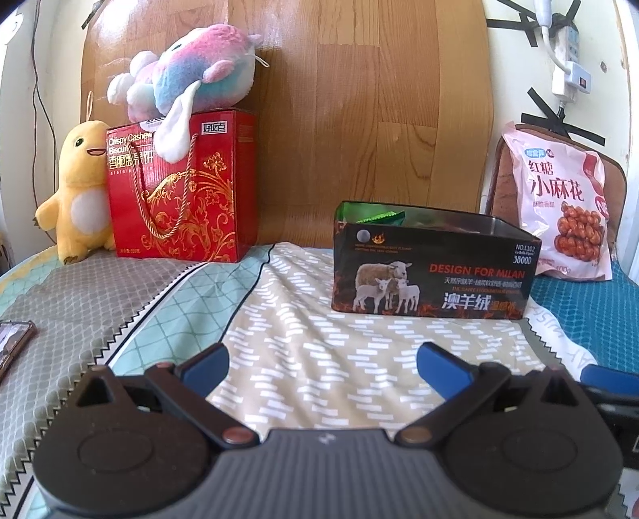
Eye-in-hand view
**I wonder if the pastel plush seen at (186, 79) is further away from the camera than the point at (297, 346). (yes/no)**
Yes

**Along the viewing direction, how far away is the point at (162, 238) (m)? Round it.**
0.36 m

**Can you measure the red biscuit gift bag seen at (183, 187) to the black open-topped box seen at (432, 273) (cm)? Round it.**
31 cm

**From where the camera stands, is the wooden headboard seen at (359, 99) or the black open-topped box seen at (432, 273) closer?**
The black open-topped box

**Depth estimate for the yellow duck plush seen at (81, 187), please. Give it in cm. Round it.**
33 cm

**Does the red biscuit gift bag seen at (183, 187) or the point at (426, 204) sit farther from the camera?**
The point at (426, 204)

